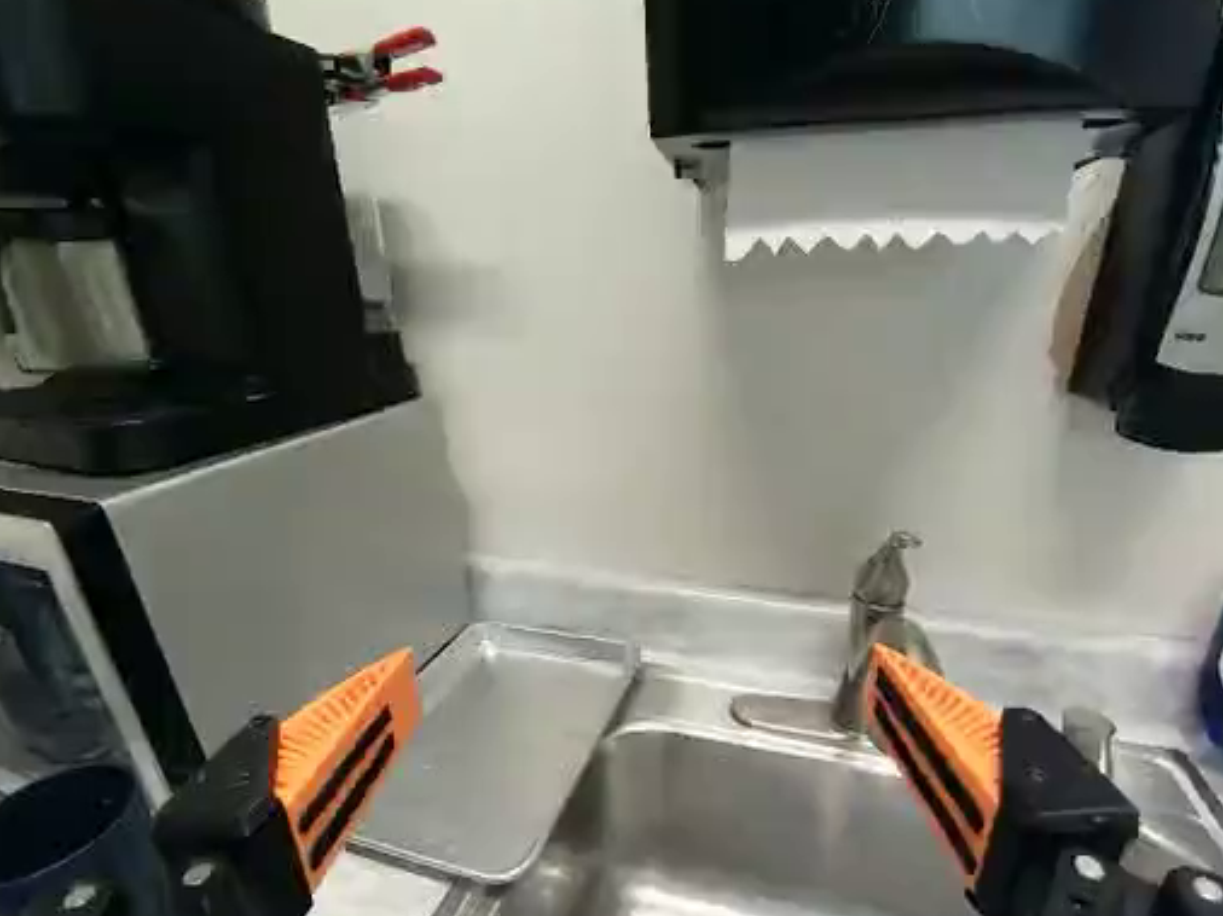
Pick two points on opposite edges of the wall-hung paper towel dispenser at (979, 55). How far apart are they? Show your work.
True span ~ 29.0 cm
Opposite edges: (648, 55), (1212, 55)
Apparent span = 1212 - 648 = 564 px
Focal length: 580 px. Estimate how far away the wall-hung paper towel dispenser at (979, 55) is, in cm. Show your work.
Depth = focal length * true span / apparent span = 580 * 29.0 / 564 = 29.8 cm
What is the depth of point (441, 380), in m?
0.702
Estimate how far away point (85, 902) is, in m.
0.098
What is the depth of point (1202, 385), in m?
0.417
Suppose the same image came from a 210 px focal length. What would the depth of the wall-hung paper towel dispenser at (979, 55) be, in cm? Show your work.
Depth = focal length * true span / apparent span = 210 * 29.0 / 564 = 10.8 cm
